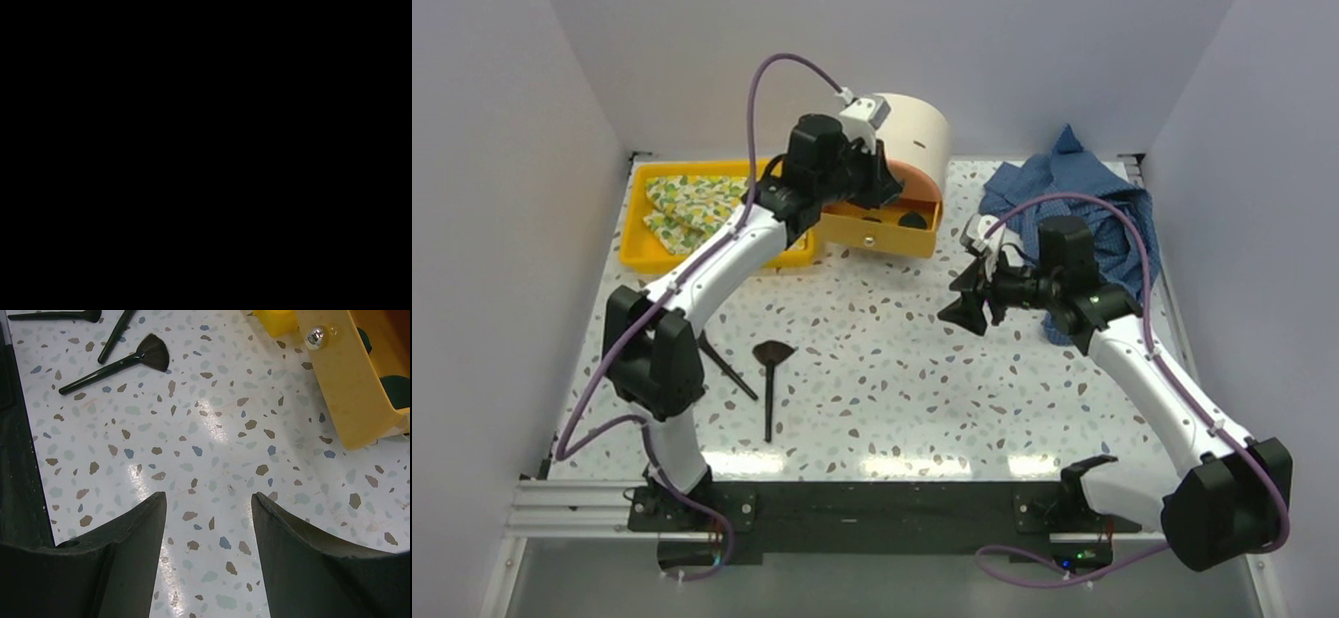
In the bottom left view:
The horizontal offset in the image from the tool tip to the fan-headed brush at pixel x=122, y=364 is 0.142 m to the left.
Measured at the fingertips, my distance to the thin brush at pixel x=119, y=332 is 0.408 m.
